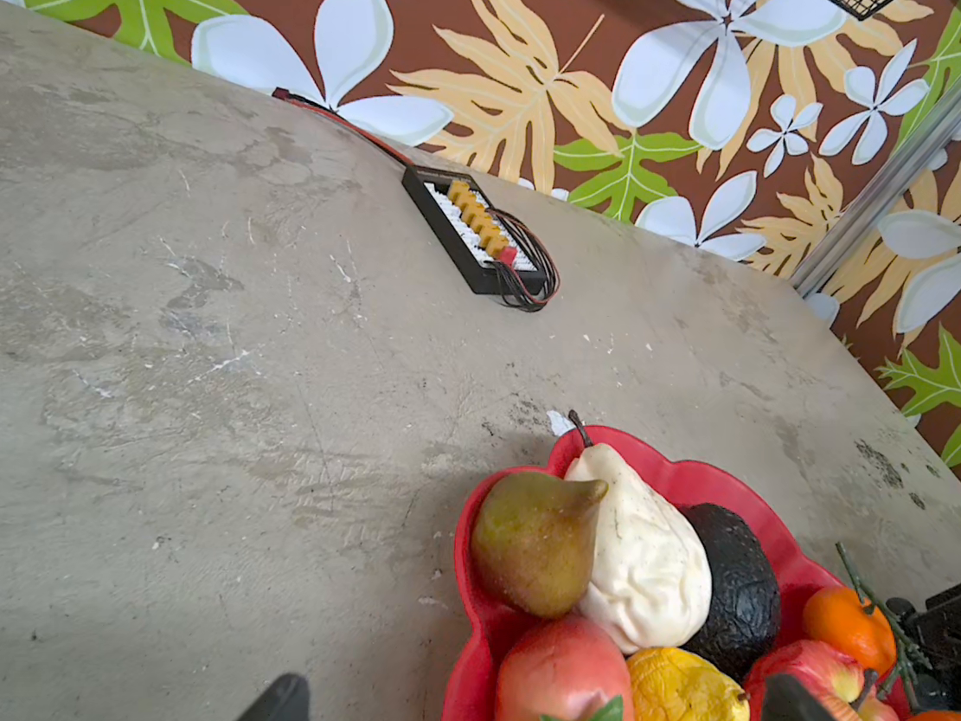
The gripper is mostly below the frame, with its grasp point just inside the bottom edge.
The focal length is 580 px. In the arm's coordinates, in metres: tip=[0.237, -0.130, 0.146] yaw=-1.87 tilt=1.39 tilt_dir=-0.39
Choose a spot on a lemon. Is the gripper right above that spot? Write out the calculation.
Lemon: pixel (687, 698)
Spot straight below the gripper: below the picture
Gap right in the picture ≈ 0.115 m
Gap up in the picture ≈ 0.064 m
Picture right, in the arm's axes = (cos(yaw), sin(yaw)) = (cos(-1.87), sin(-1.87)) = (-0.295, -0.956)
Picture up, in the arm's axes = (-sin(yaw), cos(yaw)) = (0.956, -0.295)
Move = gap right × picture right + gap up × picture up = 0.115 × (-0.295, -0.956) + 0.064 × (0.956, -0.295) = (0.027, -0.129) m
Target = tip + move = (0.237, -0.130) + (0.027, -0.129) = (0.264, -0.259) m
Length of the move = √(0.027² + (-0.129)²) = 0.132 m
Lined up (within 0.02 m)? 0.132 ≥ 0.02, so no
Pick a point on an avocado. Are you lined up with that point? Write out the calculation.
Avocado: pixel (733, 640)
Spot straight below the gripper: below the picture
Gap right in the picture ≈ 0.154 m
Gap up in the picture ≈ 0.098 m
Picture right, in the arm's axes = (cos(yaw), sin(yaw)) = (cos(-1.87), sin(-1.87)) = (-0.295, -0.956)
Picture up, in the arm's axes = (-sin(yaw), cos(yaw)) = (0.956, -0.295)
Move = gap right × picture right + gap up × picture up = 0.154 × (-0.295, -0.956) + 0.098 × (0.956, -0.295) = (0.048, -0.176) m
Target = tip + move = (0.237, -0.130) + (0.048, -0.176) = (0.285, -0.306) m
Length of the move = √(0.048² + (-0.176)²) = 0.182 m
Lined up (within 0.02 m)? 0.182 ≥ 0.02, so no
